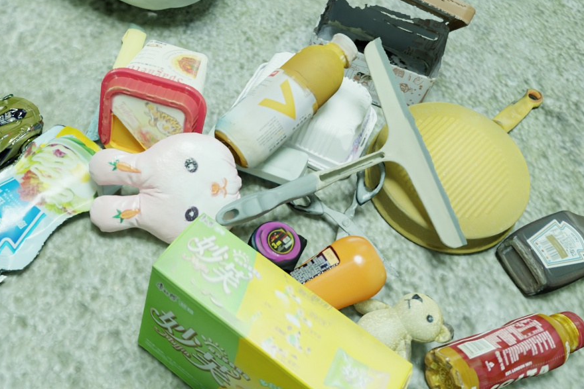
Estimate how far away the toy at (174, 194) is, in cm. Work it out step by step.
Edge pixels: (92, 179), (241, 179)
Real span ≈ 15.6 cm
Apparent span = 241 − 92 = 149 px
Focal length ≈ 610 px
Distance = focal length × real span ÷ apparent span = 610 × 15.6 ÷ 149 = 63.9 cm
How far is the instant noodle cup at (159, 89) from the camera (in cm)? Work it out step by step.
Edge pixels: (149, 41), (149, 147)
Real span ≈ 12.3 cm
Apparent span = 147 − 41 = 106 px
Distance = focal length × real span ÷ apparent span = 610 × 12.3 ÷ 106 = 70.8 cm
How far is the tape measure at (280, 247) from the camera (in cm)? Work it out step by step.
Edge pixels: (256, 228), (299, 259)
Real span ≈ 5.6 cm
Apparent span = √((299 − 256)² + (259 − 228)²) = 53 px
Distance = focal length × real span ÷ apparent span = 610 × 5.6 ÷ 53 = 64.5 cm
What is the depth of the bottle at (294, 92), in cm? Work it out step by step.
Edge pixels: (229, 149), (351, 39)
Real span ≈ 18.5 cm
Apparent span = √((351 − 229)² + (149 − 39)²) = 164 px
Distance = focal length × real span ÷ apparent span = 610 × 18.5 ÷ 164 = 68.8 cm
